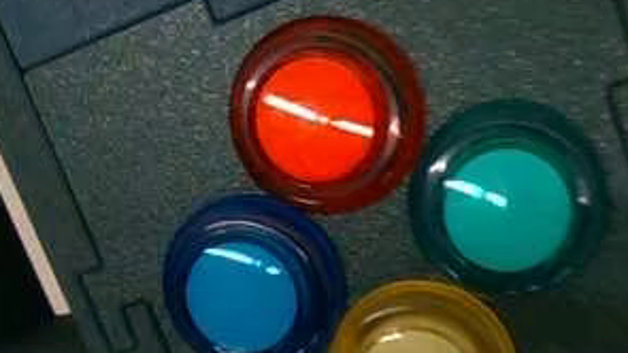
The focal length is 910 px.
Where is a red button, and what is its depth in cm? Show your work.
Position in the image: (324, 109)
Endpoints: (326, 18), (326, 211)
Apparent size = 211 − 18 = 193 px
Real size ≈ 3.1 cm
Distance = focal length × real size ÷ apparent size = 910 × 3.1 ÷ 193 = 14.6 cm
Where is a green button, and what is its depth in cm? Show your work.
Position in the image: (507, 205)
Endpoints: (443, 209), (573, 209)
Apparent size = 573 − 443 = 130 px
Real size ≈ 2.0 cm
Distance = focal length × real size ÷ apparent size = 910 × 2.0 ÷ 130 = 14.0 cm
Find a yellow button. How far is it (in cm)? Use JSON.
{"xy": [420, 347], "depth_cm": 15.1}
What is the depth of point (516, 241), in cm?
14.4
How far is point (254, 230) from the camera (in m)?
0.154
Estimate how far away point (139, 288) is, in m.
0.166
